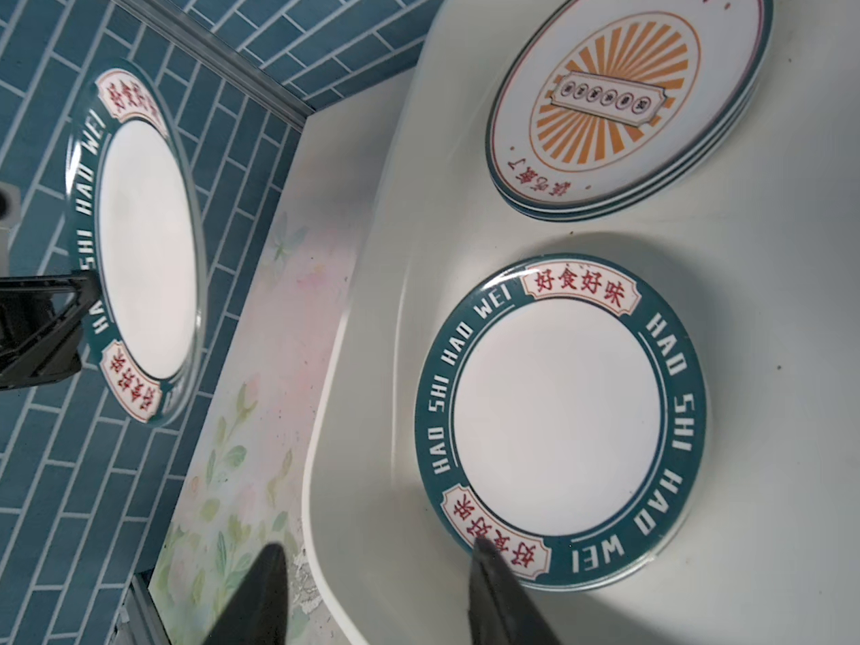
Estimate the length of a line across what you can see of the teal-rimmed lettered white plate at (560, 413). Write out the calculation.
Actual size ≈ 17.6 cm
Opposite edges: (421, 374), (698, 466)
Size in the image = √((698 − 421)² + (466 − 374)²) = 292 px
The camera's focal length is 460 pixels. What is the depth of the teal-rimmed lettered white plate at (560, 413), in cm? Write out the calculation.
Depth = focal length × actual size / size in the image = 460 × 17.6 / 292 = 27.7 cm
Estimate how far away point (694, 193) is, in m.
0.27
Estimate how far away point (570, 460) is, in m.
0.26
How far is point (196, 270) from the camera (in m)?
0.21
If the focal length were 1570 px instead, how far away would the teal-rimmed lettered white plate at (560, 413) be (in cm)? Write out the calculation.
Depth = focal length × actual size / size in the image = 1570 × 17.6 / 292 = 94.6 cm
